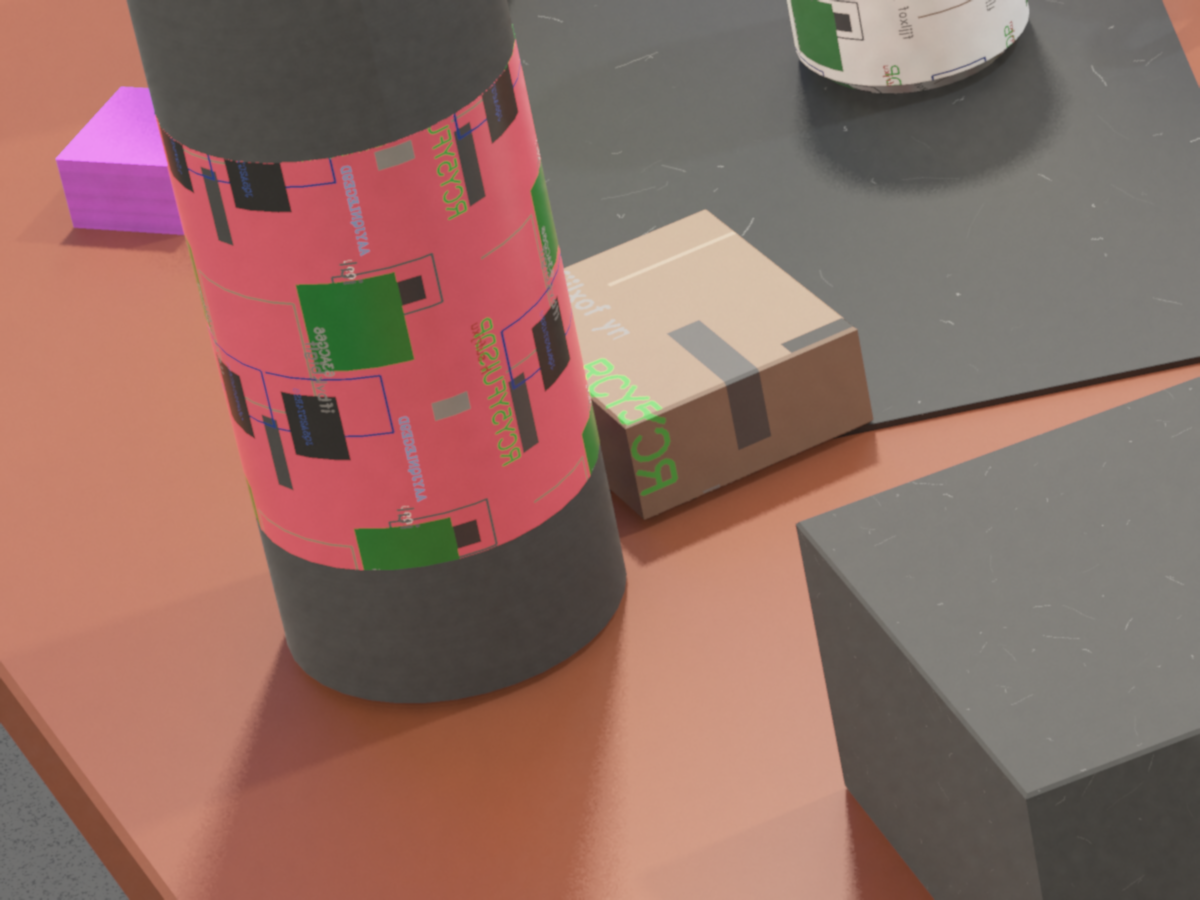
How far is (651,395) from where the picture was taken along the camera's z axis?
1.414 m

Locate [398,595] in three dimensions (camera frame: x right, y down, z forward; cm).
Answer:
(-4.9, 3.5, 135.1)

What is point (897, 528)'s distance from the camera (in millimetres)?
1260

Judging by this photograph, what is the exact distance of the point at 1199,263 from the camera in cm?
147.9

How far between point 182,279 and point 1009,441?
0.272 metres

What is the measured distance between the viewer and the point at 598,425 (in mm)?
1423

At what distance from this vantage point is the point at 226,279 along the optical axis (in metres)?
1.319

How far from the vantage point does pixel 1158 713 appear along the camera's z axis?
1182 mm

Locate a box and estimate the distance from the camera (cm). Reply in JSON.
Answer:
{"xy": [707, 362], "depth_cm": 142.3}

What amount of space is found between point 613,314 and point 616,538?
0.085 m

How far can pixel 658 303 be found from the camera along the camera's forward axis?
1453 mm

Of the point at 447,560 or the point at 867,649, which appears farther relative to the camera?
the point at 447,560

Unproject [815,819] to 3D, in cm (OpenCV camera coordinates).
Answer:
(5.1, 8.7, 130.2)

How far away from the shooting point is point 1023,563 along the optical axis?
1.239m

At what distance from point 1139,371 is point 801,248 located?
4.85 inches

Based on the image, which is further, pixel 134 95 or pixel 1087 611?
pixel 134 95

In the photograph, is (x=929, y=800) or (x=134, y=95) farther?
(x=134, y=95)

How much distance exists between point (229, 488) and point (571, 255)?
13.0 centimetres
